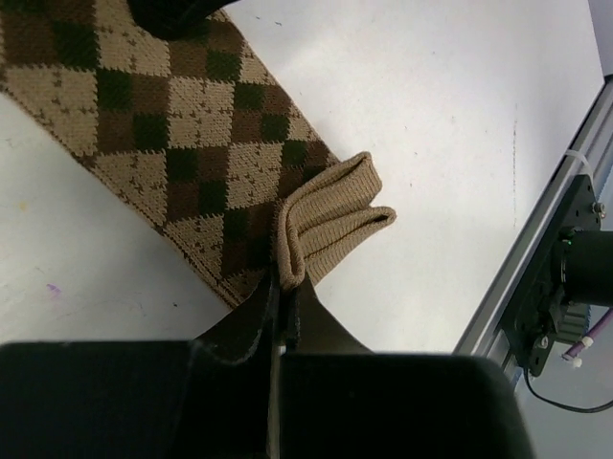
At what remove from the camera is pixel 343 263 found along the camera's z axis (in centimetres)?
18.6

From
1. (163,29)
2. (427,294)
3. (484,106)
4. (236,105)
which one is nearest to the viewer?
(163,29)

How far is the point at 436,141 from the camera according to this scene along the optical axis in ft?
0.76

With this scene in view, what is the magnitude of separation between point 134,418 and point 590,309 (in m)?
0.47

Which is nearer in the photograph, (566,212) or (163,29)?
(163,29)

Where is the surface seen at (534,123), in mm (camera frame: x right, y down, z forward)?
(198, -93, 320)

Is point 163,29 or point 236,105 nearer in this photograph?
point 163,29

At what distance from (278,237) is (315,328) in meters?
0.06

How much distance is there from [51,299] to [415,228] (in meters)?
0.18

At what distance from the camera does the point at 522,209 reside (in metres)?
0.31

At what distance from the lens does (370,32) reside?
19.5 cm

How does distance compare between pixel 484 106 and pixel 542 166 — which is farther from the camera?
pixel 542 166

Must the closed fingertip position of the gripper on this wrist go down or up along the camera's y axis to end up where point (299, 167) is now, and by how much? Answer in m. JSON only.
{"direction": "up", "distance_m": 0.045}

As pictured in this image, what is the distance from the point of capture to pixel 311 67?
17.3 cm

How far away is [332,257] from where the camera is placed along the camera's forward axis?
0.16 metres

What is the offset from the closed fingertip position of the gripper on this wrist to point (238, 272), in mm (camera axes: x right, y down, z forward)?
(-20, -2, -3)

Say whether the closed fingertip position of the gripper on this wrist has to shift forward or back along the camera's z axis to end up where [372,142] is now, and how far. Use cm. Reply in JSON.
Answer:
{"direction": "forward", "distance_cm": 4.8}

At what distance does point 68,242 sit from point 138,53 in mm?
65

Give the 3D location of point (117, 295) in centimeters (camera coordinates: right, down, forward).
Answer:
(-6.3, 2.1, 12.4)

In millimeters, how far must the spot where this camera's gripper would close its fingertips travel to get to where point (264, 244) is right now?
17

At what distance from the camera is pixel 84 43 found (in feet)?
0.37

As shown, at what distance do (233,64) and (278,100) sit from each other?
23 millimetres

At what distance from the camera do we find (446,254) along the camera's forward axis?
0.788 feet

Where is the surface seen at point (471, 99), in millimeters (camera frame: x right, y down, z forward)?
(115, -91, 257)

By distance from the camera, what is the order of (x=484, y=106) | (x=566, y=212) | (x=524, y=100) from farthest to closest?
1. (x=566, y=212)
2. (x=524, y=100)
3. (x=484, y=106)

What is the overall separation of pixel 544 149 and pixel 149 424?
388mm

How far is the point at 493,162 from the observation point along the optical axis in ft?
0.91
